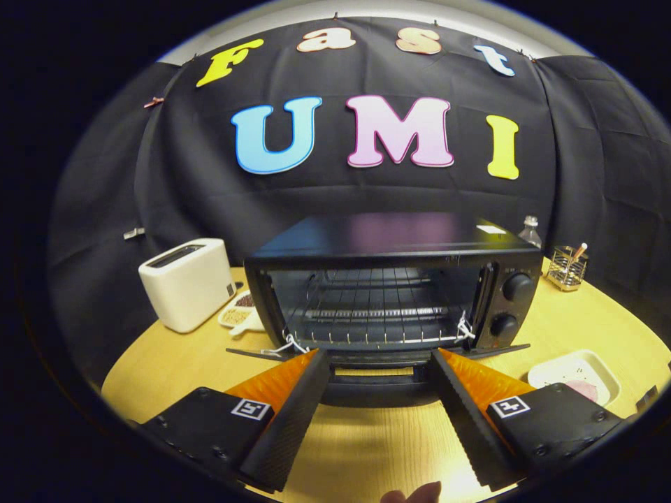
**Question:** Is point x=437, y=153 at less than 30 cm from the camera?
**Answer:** no

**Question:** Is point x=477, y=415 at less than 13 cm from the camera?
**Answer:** yes

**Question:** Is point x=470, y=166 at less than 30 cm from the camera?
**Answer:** no

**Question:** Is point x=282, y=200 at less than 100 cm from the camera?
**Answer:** yes

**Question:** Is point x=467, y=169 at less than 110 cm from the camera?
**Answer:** yes

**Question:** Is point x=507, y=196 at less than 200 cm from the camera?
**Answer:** yes

